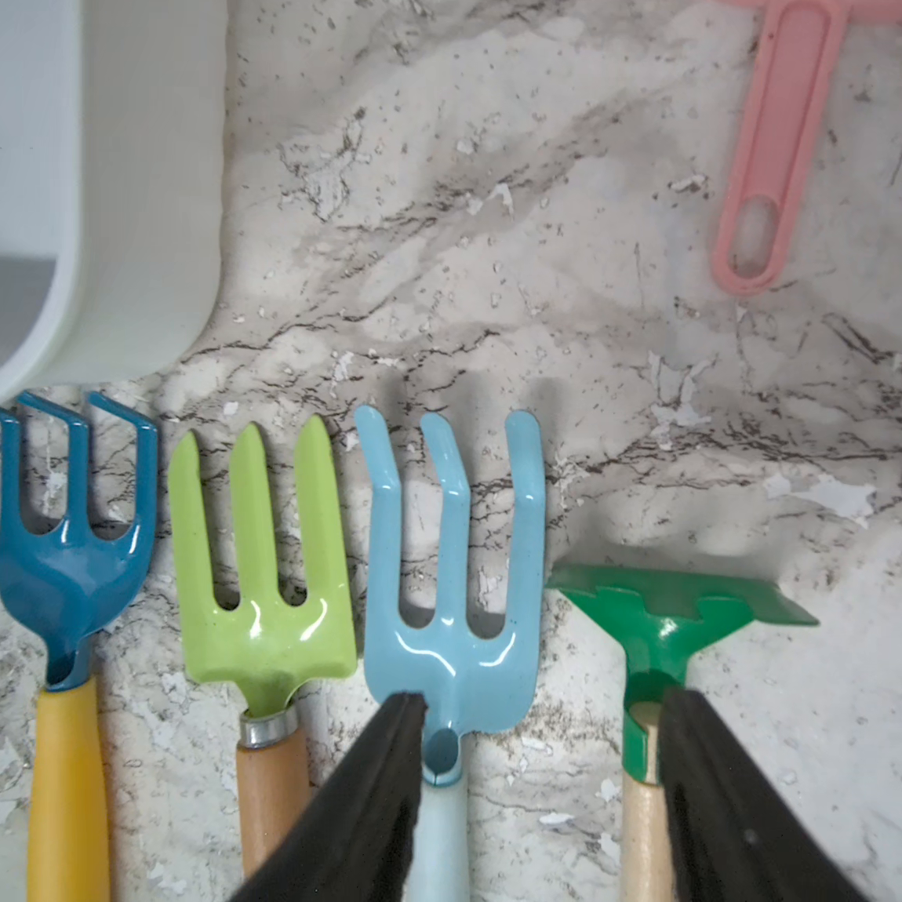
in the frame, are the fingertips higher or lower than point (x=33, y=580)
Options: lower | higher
lower

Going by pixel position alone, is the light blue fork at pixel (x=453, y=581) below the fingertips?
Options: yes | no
no

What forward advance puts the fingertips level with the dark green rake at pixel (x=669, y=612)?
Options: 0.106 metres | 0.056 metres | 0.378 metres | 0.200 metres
0.056 metres

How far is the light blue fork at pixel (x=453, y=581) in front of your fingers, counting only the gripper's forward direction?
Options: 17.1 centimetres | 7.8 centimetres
7.8 centimetres

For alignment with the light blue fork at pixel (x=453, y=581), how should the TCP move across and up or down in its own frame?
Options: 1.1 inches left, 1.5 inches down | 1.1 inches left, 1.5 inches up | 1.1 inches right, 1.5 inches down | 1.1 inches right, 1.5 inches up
1.1 inches left, 1.5 inches down

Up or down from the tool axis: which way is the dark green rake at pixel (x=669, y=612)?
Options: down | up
down

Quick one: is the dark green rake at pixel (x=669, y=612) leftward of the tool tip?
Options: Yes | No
No

